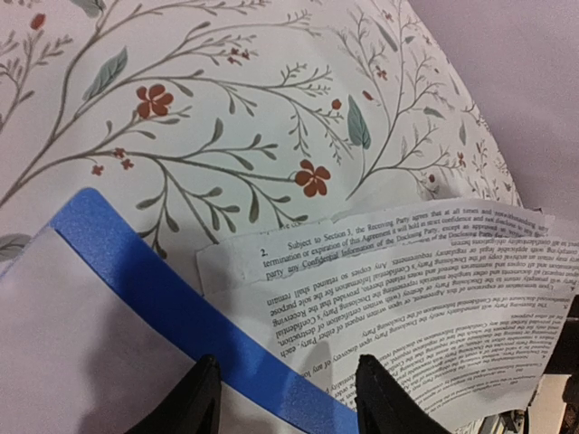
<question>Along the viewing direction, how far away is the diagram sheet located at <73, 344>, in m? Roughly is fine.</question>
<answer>The camera is 0.07 m from the diagram sheet located at <73, 344>.</answer>
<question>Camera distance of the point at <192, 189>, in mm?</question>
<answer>Somewhere near 107 mm.</answer>
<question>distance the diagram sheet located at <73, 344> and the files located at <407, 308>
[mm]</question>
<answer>About 142 mm apart.</answer>
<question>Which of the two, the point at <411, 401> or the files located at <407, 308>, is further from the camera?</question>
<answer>The files located at <407, 308> is farther.</answer>
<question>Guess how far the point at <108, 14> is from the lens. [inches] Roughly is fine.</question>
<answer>Close to 4 in.</answer>
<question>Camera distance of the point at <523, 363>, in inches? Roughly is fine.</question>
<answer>It's about 5 in away.</answer>
